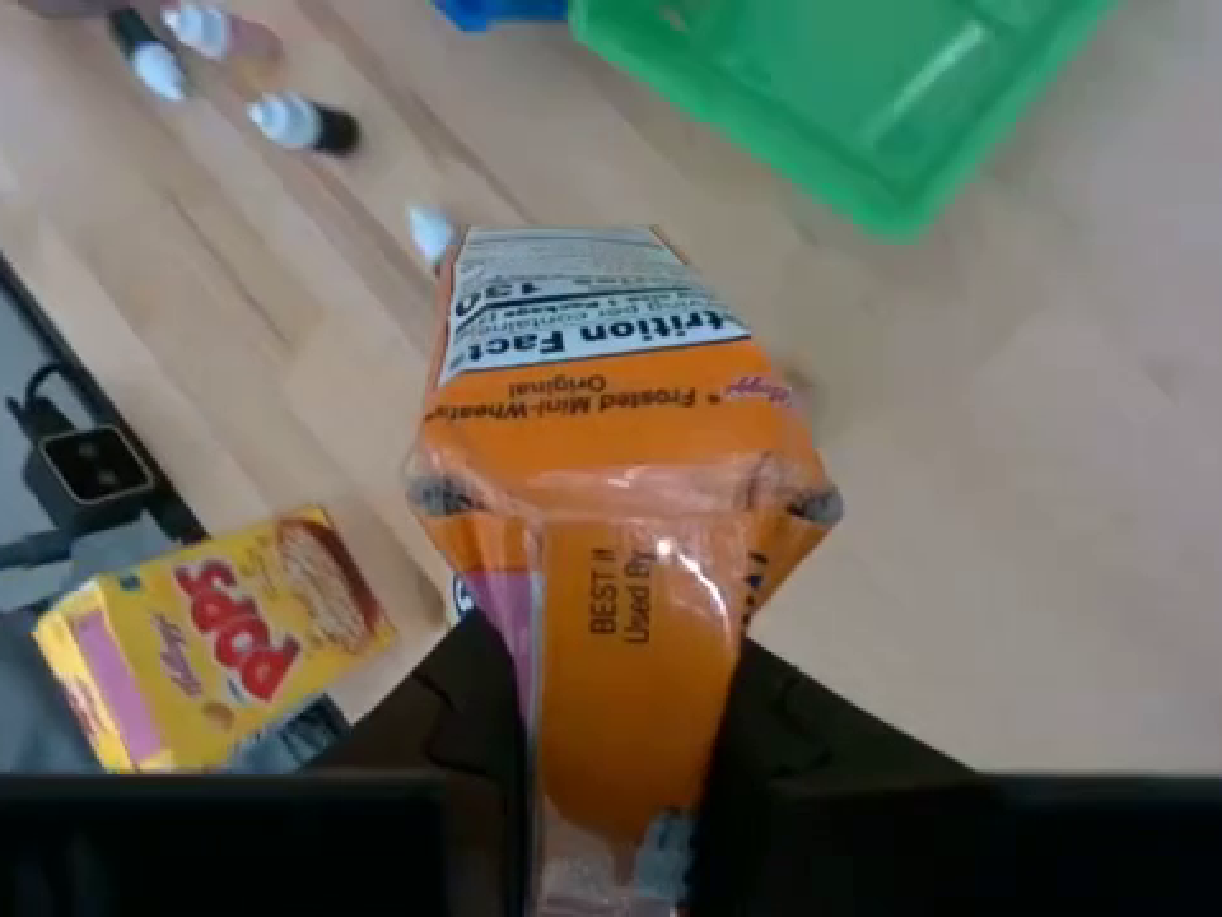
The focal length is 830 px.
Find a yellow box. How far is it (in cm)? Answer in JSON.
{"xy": [194, 645], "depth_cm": 29.3}
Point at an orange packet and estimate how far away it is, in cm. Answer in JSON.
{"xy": [625, 495], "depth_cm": 6.5}
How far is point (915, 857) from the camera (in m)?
0.04
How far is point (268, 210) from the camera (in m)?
0.36
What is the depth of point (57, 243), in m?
0.44
